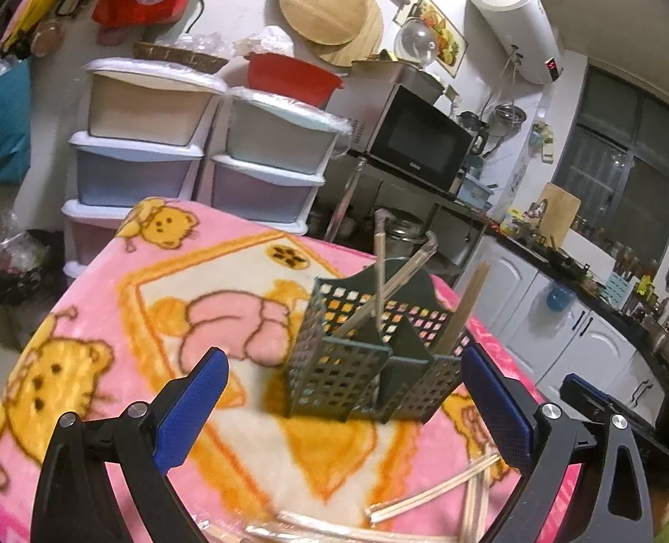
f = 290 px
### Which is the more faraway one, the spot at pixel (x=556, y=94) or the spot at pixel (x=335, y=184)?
The spot at pixel (x=556, y=94), it's more distant.

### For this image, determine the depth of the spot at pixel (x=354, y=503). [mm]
It's 188mm away.

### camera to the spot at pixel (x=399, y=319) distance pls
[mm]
Looks like 312mm.

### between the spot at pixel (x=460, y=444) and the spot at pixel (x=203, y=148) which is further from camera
That would be the spot at pixel (x=203, y=148).

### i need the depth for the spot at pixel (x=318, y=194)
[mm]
Looks like 1236mm.

